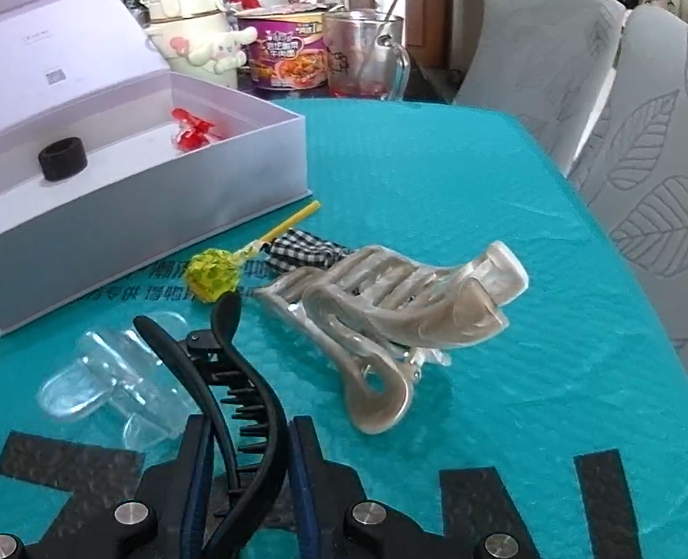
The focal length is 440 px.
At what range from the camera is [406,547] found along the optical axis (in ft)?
0.21

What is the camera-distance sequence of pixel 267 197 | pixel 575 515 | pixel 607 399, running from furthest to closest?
pixel 267 197 > pixel 607 399 > pixel 575 515

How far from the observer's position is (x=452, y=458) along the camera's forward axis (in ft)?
0.52

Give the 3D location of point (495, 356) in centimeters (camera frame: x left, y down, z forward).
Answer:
(-7.2, 3.4, 19.6)

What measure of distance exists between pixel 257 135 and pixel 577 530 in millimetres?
256

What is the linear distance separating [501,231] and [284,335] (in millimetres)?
156

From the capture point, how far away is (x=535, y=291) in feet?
0.75

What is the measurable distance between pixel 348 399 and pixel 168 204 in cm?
14.6

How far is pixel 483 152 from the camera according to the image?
1.124 ft

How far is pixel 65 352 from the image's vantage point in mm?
183

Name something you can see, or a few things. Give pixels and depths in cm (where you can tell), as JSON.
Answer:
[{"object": "green-wrapped lollipop", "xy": [217, 273], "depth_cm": 20.2}, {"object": "clear plastic clip", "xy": [110, 387]}, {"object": "black hair clip", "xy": [242, 433]}]

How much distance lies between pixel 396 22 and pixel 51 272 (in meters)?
0.38

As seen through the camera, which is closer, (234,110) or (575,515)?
(575,515)

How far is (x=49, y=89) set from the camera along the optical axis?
32.3 cm

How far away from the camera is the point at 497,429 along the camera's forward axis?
0.17 metres

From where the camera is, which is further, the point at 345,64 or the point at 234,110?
the point at 345,64

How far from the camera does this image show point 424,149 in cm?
34.7

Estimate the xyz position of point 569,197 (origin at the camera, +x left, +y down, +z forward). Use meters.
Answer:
(-0.171, -0.062, 0.294)
